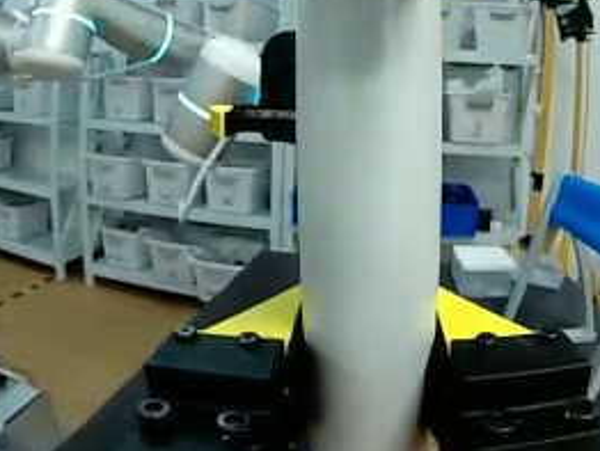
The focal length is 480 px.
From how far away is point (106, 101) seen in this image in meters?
2.495

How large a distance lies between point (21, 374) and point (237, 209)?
4.347ft

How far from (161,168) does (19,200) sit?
134.6 centimetres

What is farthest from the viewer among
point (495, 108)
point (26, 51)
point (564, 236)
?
point (564, 236)

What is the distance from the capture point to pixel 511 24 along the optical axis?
6.158ft

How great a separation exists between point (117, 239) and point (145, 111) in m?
0.738

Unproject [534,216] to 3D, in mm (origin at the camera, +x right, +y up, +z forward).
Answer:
(1025, 8, 1963)

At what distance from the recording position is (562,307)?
78.1 cm

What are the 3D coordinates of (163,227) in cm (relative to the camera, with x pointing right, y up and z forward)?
(-78.7, -3.6, 273.5)

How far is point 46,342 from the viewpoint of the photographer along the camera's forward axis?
198.6 centimetres

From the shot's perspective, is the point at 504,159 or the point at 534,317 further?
the point at 504,159

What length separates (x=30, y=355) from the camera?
1.849m

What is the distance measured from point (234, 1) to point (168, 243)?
127.0 centimetres

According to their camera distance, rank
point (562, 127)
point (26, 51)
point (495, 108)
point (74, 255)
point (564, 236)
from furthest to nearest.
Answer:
point (74, 255) > point (562, 127) > point (564, 236) > point (495, 108) > point (26, 51)

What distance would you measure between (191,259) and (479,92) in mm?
1538

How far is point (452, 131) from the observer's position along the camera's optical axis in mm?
2040

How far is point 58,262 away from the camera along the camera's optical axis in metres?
2.678

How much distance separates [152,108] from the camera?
248.1 centimetres

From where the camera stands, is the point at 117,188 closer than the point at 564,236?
No

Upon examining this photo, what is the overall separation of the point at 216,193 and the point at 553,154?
6.042 feet

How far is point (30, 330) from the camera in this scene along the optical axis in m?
2.059

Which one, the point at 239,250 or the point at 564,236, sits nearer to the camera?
the point at 564,236

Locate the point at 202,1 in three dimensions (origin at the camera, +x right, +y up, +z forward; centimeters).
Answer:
(-51.6, 108.7, 219.6)
